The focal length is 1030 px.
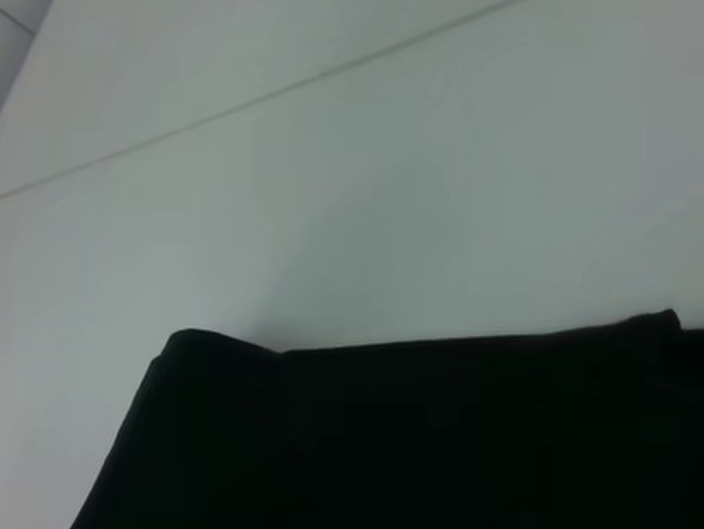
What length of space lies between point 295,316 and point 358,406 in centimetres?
7.2

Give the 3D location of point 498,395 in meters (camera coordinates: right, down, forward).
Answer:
(0.042, 0.038, 0.298)

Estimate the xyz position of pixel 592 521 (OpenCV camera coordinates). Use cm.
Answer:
(5.9, 6.3, 25.7)

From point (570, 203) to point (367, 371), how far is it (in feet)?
0.28

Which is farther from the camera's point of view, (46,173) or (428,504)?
(46,173)

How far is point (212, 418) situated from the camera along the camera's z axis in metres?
0.38

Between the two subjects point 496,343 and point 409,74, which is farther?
point 409,74

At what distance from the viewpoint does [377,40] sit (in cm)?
45.9

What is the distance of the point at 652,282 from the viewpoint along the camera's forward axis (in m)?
0.29

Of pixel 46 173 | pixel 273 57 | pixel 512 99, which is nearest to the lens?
pixel 512 99

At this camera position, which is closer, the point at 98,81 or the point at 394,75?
the point at 394,75

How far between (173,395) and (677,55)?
0.22 metres

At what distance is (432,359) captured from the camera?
32.5 cm

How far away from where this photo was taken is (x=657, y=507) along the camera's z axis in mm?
247

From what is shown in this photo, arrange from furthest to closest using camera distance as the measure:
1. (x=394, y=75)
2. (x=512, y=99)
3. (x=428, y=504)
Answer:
(x=394, y=75)
(x=512, y=99)
(x=428, y=504)

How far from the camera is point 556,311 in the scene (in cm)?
30.6

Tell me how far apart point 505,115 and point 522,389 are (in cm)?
11.8

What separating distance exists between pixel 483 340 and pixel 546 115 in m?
0.09

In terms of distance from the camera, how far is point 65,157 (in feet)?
2.19

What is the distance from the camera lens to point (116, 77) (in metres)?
0.67

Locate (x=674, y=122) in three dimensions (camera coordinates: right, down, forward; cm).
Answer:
(9.6, -4.2, 31.2)

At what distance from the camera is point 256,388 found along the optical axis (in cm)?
37.7

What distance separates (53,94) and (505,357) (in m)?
0.54
